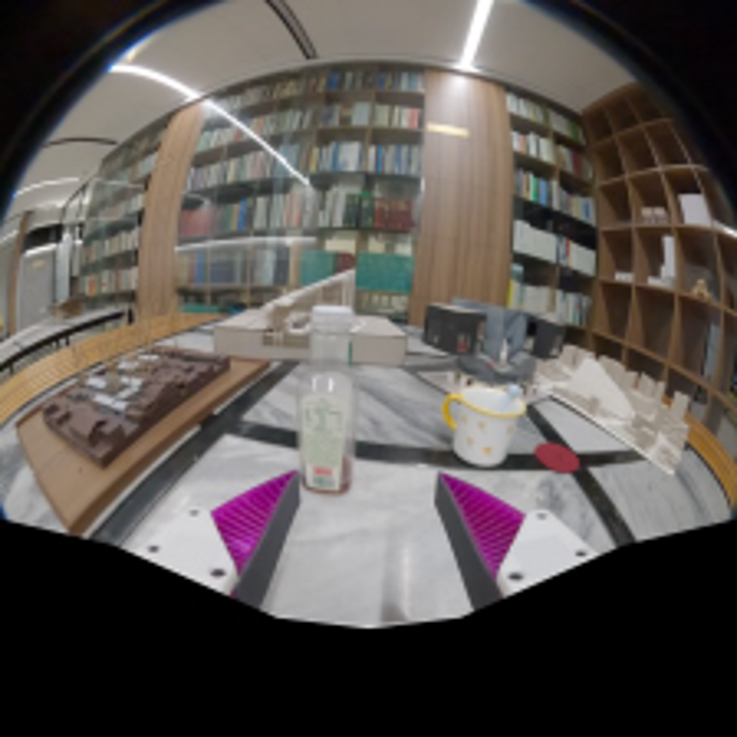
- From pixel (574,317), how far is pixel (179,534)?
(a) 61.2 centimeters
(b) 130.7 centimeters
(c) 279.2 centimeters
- (c)
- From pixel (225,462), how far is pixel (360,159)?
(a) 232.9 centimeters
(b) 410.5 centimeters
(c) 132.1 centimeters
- (a)
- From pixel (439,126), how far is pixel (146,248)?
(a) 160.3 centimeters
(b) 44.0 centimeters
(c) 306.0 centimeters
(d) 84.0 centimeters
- (c)
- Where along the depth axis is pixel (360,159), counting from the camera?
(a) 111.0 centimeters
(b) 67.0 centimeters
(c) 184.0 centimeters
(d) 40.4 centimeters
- (c)
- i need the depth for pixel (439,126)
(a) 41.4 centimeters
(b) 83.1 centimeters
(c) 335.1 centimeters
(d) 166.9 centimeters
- (d)
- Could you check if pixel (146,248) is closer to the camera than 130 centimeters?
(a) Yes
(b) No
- (b)
